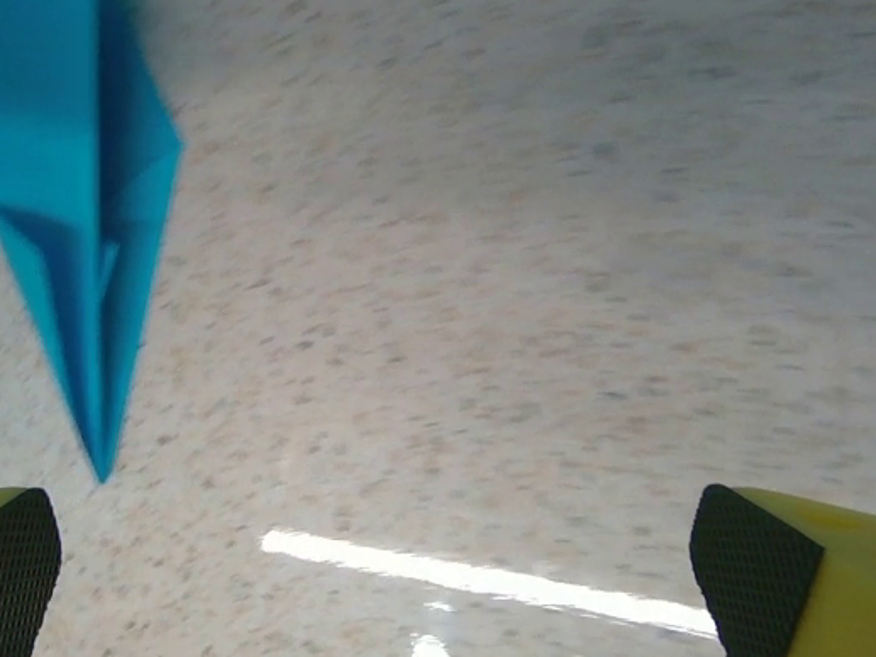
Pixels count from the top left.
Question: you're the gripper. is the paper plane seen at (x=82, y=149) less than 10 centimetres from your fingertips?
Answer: No

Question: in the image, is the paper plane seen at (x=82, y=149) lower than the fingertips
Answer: No

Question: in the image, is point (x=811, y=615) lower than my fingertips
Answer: Yes

